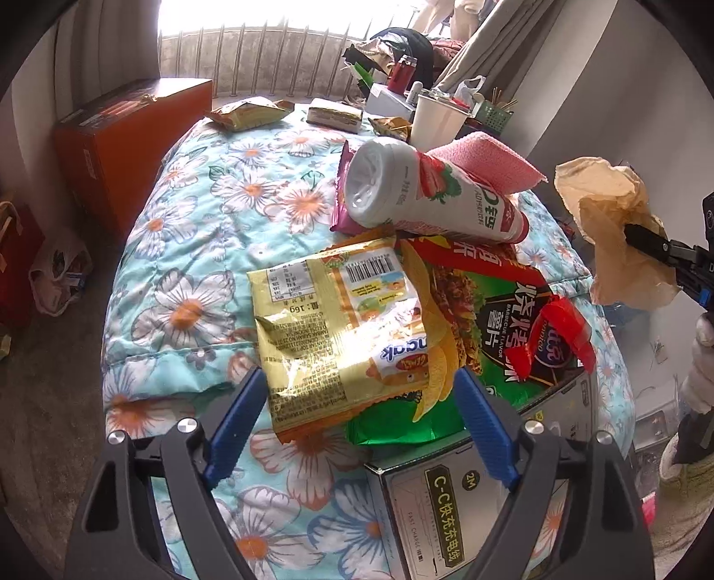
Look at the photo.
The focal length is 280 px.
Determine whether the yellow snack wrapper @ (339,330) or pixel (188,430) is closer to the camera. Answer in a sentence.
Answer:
Looking at the yellow snack wrapper @ (339,330) and pixel (188,430), what sits nearer the lens is pixel (188,430).
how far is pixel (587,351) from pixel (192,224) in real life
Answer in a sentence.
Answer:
The segment joining pixel (192,224) and pixel (587,351) has a length of 0.320 m.
